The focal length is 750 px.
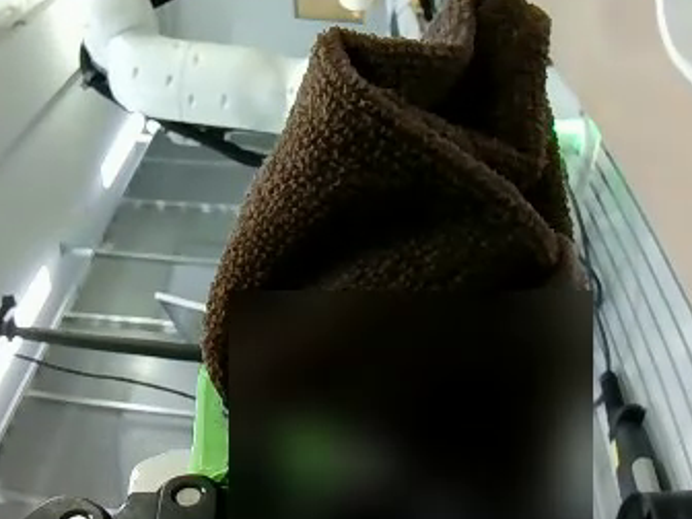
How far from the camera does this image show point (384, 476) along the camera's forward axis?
95 mm

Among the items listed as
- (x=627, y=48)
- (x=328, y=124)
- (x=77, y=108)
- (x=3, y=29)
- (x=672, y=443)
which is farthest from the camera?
(x=77, y=108)

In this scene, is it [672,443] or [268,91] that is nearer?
[672,443]

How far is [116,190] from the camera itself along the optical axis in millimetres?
4757

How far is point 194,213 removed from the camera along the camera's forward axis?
16.186 ft

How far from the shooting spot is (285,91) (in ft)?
3.148

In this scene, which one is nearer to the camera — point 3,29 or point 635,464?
point 635,464

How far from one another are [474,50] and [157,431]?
3.680 meters

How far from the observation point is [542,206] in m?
0.126

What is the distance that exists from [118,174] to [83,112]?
0.725m

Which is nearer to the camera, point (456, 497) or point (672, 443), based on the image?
point (456, 497)

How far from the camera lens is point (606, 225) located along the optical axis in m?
0.851

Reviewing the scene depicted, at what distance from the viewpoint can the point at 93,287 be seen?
424.9cm

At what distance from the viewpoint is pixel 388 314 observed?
108mm

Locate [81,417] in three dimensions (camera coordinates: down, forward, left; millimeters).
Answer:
(809, 3538, 1292)

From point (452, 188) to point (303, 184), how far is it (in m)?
0.023

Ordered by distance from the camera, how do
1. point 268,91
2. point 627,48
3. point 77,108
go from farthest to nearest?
1. point 77,108
2. point 268,91
3. point 627,48

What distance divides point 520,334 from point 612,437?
2.352ft

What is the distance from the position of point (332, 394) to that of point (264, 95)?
2.932 ft

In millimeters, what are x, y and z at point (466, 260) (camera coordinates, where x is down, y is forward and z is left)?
(0, 116, -19)

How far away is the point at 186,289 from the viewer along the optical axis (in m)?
4.338

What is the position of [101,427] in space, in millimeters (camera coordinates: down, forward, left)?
(851, 3527, 1180)

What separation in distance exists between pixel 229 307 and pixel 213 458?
2.4 centimetres
